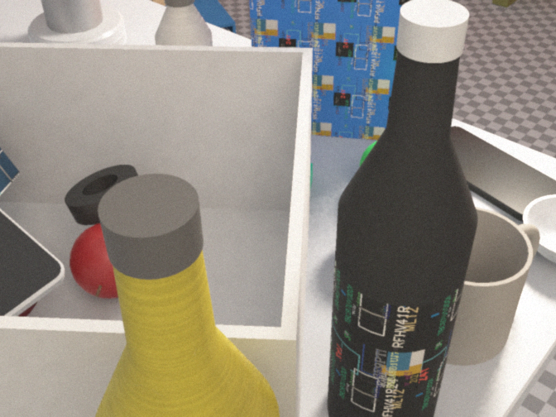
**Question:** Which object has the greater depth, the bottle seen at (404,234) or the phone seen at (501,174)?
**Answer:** the phone

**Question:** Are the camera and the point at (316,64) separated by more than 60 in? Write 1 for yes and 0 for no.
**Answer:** 0

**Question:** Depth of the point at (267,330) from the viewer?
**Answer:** 13.3 in

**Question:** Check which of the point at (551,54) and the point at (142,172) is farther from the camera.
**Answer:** the point at (551,54)

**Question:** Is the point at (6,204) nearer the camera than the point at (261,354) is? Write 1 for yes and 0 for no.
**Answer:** 0

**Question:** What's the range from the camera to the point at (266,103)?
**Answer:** 23.2 in

